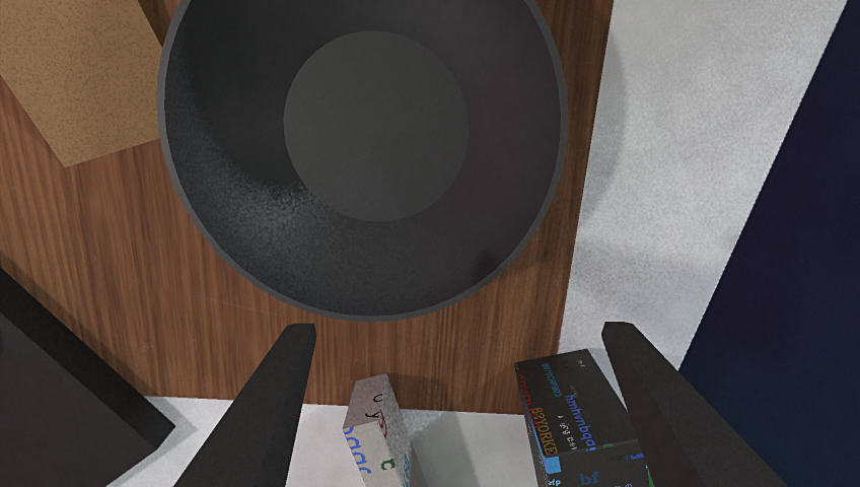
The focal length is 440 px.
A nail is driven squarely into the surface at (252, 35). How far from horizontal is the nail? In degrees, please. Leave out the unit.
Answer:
41
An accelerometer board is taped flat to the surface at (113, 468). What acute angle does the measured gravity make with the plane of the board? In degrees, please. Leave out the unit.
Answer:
90
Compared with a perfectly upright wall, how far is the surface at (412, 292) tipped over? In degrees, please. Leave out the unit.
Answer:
30
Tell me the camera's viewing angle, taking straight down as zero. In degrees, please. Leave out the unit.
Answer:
17
